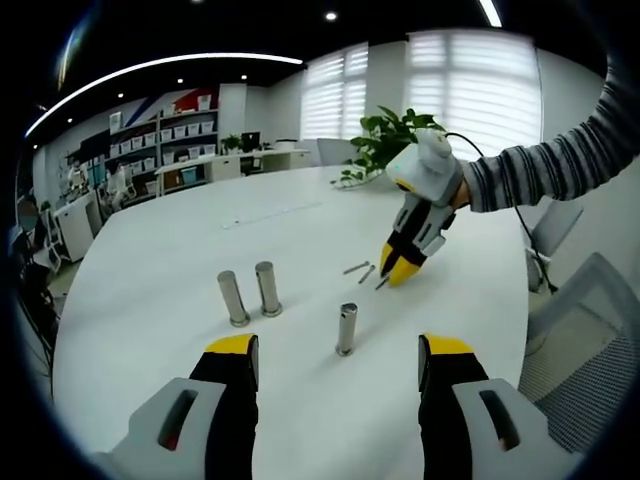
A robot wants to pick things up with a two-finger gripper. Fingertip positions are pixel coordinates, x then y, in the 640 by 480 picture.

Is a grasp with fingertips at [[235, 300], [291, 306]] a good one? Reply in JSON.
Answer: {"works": false, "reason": "slips"}

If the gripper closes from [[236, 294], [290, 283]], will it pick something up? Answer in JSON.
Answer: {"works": false, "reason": "blocked"}

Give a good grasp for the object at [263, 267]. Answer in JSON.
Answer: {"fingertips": [[247, 294], [288, 289]]}

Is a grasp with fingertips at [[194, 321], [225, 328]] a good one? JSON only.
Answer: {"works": false, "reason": "misses"}

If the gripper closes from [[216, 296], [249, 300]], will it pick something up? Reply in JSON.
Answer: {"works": true}

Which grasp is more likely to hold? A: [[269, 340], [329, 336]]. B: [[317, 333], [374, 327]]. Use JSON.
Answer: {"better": "B", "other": "misses"}

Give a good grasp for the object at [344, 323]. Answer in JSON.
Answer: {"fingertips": [[325, 331], [366, 329]]}

